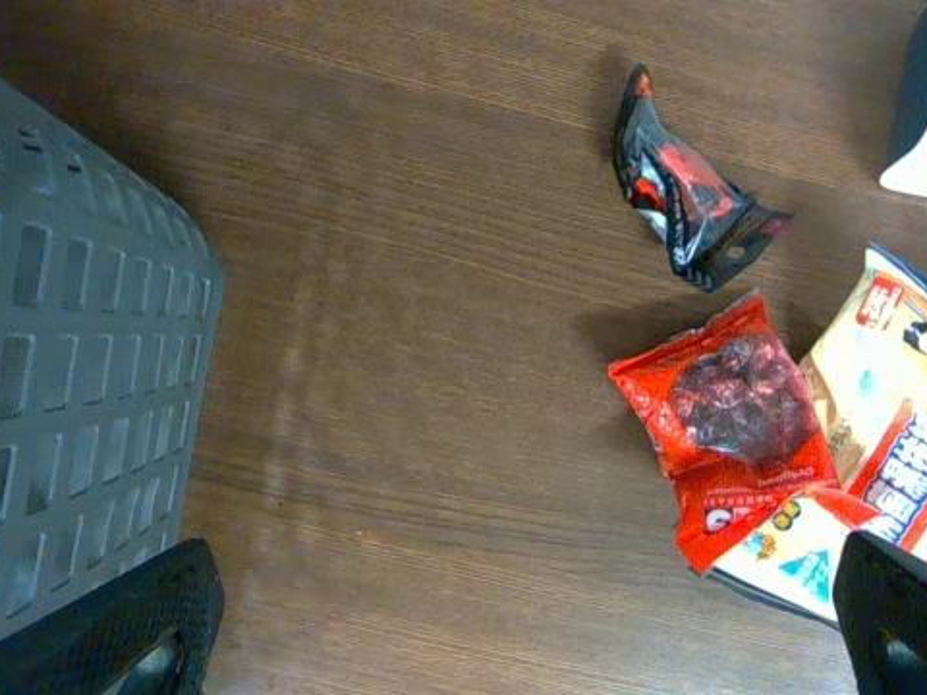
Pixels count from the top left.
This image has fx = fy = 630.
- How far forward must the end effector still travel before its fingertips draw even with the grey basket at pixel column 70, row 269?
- The remaining forward travel before the fingers are even with the grey basket at pixel column 70, row 269 is 13.7 centimeters.
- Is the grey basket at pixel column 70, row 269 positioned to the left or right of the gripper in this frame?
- Aligning the TCP with the grey basket at pixel column 70, row 269 requires a shift to the left.
